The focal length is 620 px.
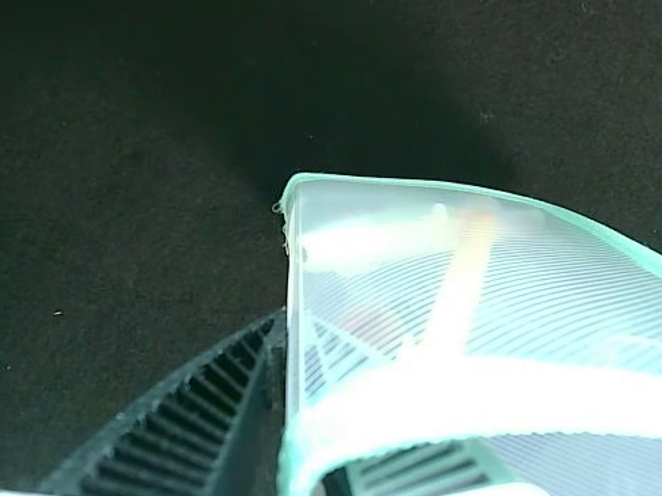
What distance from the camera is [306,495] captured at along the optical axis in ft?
0.293

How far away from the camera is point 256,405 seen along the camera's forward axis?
11.2 cm

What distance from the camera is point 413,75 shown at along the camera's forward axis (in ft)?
0.630

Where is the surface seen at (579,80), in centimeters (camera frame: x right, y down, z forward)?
(8.0, -5.4, 19.7)

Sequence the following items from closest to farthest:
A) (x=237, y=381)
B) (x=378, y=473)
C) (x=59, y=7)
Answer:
(x=378, y=473)
(x=237, y=381)
(x=59, y=7)

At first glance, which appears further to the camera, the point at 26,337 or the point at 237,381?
the point at 26,337

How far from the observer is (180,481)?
0.089 m

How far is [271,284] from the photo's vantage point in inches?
8.21

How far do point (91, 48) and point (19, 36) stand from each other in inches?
0.82

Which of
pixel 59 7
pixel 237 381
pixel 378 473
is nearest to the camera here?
pixel 378 473

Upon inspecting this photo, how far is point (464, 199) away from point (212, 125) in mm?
85

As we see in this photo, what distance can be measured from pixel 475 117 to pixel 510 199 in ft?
0.103

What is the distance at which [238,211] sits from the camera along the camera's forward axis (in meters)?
0.199

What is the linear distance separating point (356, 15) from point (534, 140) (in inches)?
2.77

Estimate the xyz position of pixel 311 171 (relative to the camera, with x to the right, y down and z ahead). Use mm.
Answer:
(-6, -25, 200)

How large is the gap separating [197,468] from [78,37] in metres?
0.141

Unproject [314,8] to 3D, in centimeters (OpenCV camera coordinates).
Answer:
(-0.5, -7.2, 18.4)

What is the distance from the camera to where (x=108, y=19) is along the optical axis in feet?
0.593

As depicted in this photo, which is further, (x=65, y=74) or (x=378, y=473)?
(x=65, y=74)

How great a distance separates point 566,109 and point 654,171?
3.9 centimetres

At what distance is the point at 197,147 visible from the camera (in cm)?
19.2

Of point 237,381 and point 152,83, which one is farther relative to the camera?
point 152,83

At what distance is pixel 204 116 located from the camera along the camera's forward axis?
19.0cm
